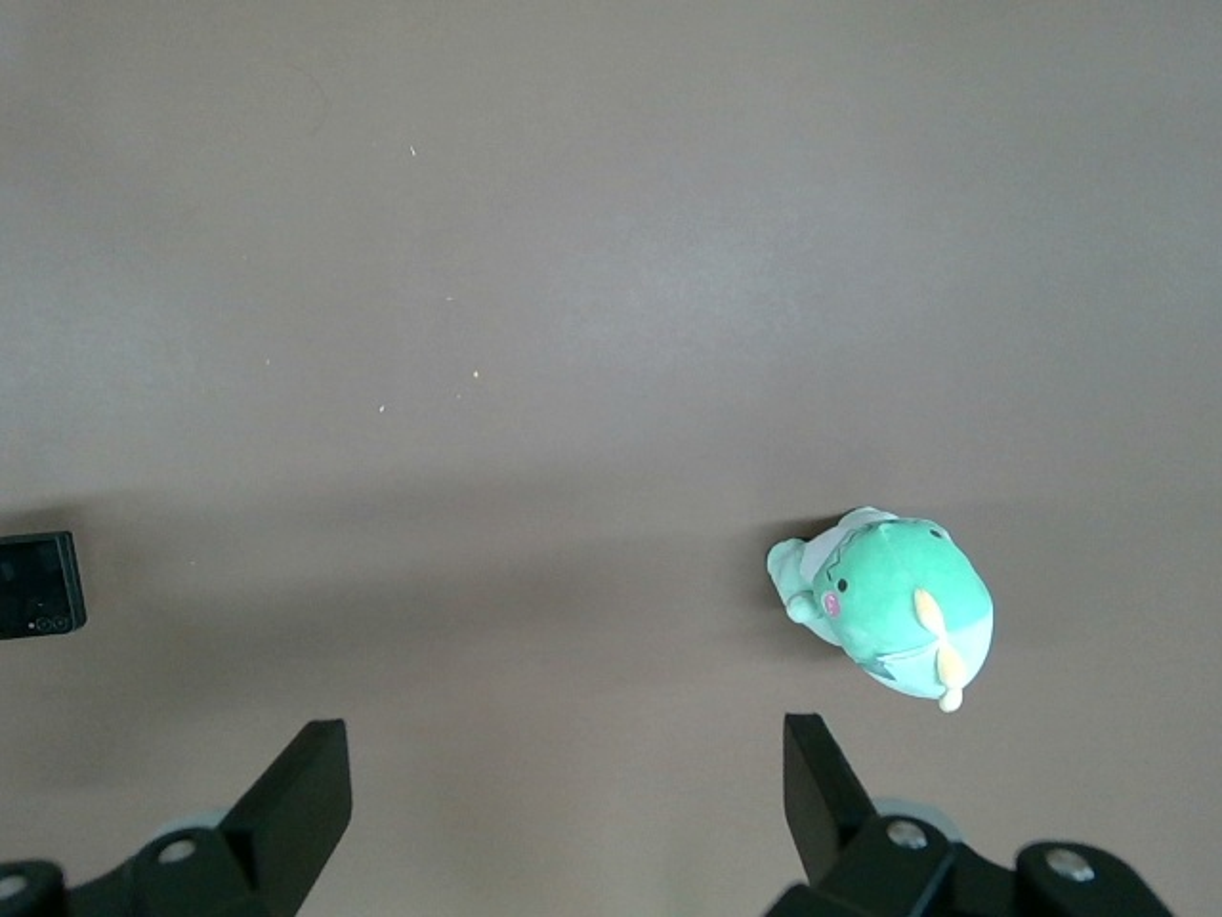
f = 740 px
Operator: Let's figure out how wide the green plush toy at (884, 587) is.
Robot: 96 mm.
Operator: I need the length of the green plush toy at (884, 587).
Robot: 142 mm.
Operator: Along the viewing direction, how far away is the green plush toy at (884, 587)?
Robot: 441 mm.
